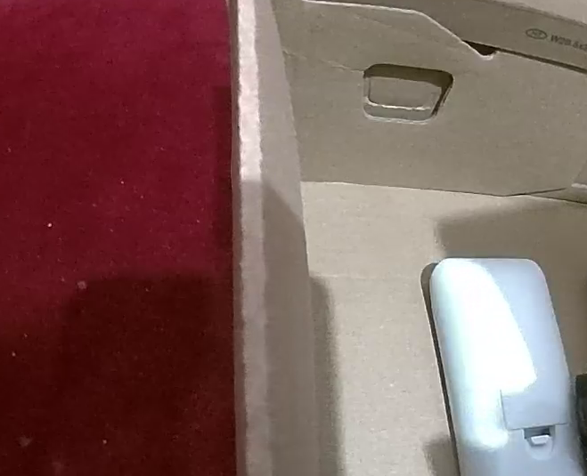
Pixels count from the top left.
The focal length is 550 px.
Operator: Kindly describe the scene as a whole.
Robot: An open brown cardboard box occupies the right part of the view, and a pale, elongated object with rounded corners rests on its floor. The box has a cut-out opening in its far wall and some dark printing near the top right. To the left of the box is a deep red surface, partly covered by shadow.
Operator: Not the pixel distance, the real one: how far is pixel [180, 347] from the brown cardboard box seen at [264, 302], in cm? Round it.
Robot: about 12 cm
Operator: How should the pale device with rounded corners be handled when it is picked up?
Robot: It should be gripped gently by its long sides, without pressing on the small latch on its upward-facing side.
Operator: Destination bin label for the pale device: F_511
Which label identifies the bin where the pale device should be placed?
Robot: The pale device should be placed in the bin labelled F_511.
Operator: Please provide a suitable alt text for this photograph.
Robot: A pale, rounded device lies inside an open cardboard box beside a deep red surface.
